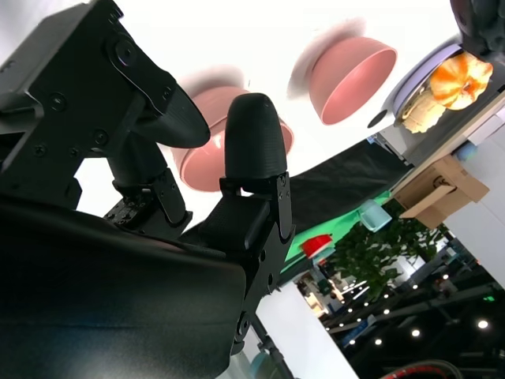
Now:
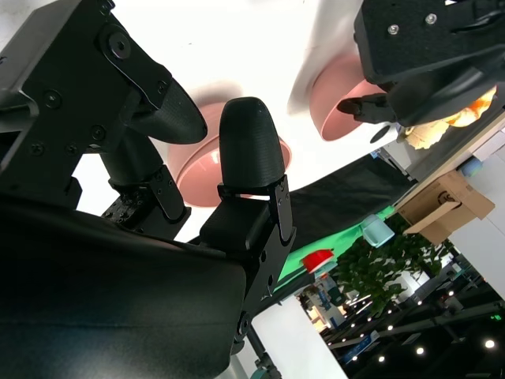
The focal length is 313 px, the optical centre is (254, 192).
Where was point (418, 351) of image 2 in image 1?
[414, 333]
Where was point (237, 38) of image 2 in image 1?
[239, 20]
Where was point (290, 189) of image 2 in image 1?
[290, 176]
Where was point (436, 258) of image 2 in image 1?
[431, 243]
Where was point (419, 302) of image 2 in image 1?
[414, 286]
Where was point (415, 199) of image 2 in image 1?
[411, 184]
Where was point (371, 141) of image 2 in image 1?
[368, 126]
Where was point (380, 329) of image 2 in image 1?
[377, 313]
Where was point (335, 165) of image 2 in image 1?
[333, 150]
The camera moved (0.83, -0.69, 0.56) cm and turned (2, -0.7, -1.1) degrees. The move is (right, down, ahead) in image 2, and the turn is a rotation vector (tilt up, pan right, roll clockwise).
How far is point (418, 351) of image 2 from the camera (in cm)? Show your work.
In image 1: (414, 333)
Lens distortion: small
Without the rotation = (414, 333) rotated by (-2, 0.7, 1.1) degrees = (419, 350)
Shift in x = 419 - 418 = 1 px, too small to triangulate
Depth by eye ≈ 473.5 cm
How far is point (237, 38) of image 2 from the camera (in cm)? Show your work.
In image 1: (239, 20)
Lens distortion: small
Without the rotation = (239, 20) rotated by (-2, 0.7, 1.1) degrees = (246, 34)
Shift in x = 246 - 237 = 9 px, too small to triangulate
Depth by eye ≈ 27.1 cm
